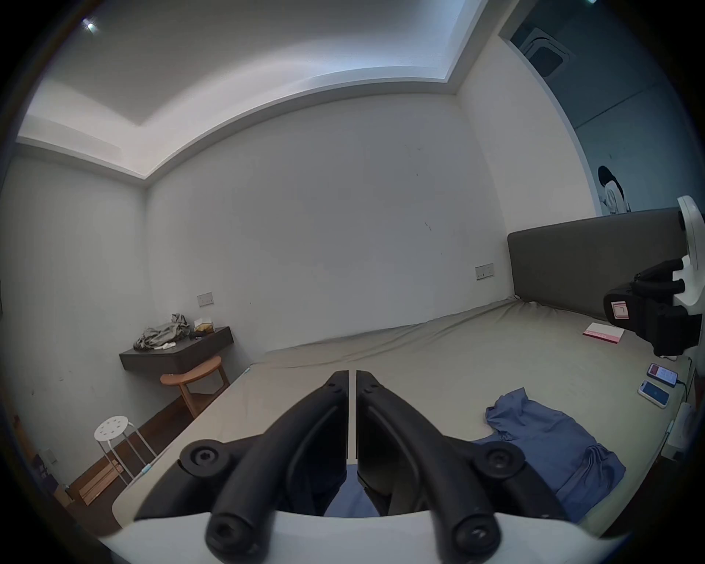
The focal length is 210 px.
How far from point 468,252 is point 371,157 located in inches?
38.71

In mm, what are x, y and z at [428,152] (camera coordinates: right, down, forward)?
(566, -980, 1313)

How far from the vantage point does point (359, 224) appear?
137.1 cm

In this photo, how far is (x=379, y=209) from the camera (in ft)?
4.461

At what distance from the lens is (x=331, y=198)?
136.0cm

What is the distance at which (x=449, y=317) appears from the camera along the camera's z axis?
133.2 cm

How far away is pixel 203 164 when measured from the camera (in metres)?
1.347

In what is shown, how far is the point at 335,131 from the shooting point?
51.69 inches

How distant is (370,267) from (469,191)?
97.3 cm

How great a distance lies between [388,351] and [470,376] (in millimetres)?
490

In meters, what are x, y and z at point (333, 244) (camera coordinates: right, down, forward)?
(-0.131, -0.258, 1.387)

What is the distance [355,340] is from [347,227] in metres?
0.756

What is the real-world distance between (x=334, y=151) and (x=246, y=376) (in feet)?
5.270

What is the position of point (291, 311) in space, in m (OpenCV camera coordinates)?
(-0.438, 0.203, 1.434)

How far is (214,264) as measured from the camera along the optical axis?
1.420 m

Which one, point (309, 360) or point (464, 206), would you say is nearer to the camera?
point (309, 360)

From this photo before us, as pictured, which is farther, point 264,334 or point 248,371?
point 264,334

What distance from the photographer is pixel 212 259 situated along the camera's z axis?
4.649 ft

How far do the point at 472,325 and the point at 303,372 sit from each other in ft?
3.269

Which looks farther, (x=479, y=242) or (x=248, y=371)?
(x=479, y=242)

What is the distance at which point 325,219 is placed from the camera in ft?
4.506
